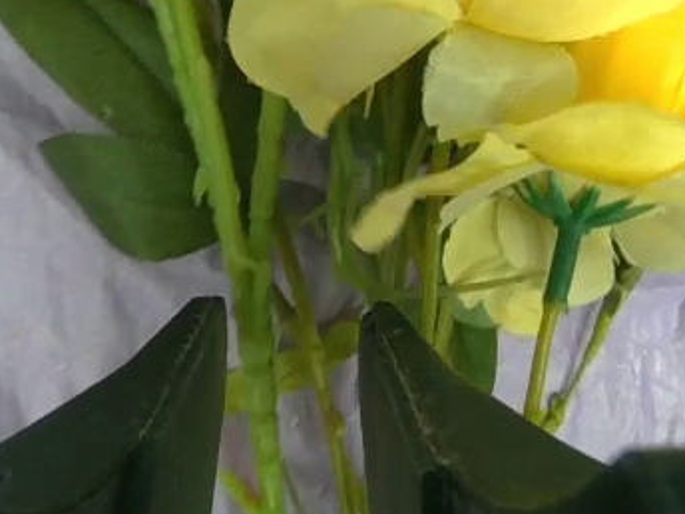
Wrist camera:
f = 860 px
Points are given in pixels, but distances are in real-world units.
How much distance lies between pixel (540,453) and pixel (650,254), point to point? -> It comes to 6.5 cm.
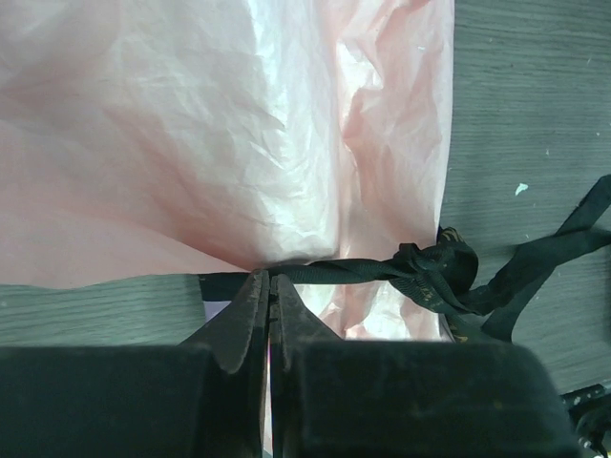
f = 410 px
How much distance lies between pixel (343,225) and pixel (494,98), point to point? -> It comes to 13.0 cm.
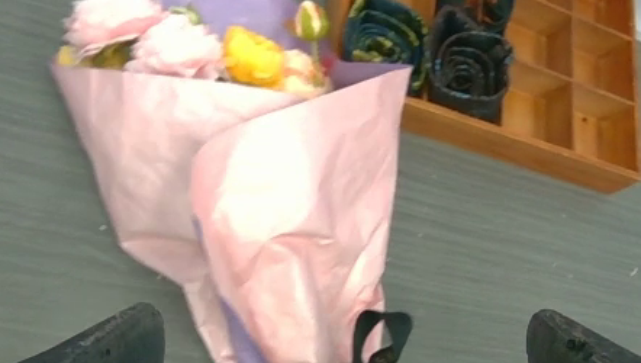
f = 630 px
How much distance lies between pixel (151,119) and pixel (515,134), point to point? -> It comes to 33.8 cm.
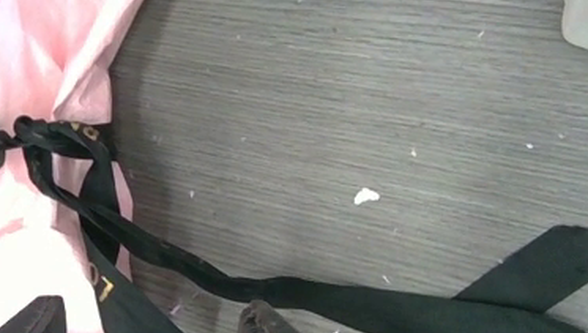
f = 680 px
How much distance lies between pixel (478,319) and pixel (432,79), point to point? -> It comes to 10.3 cm.
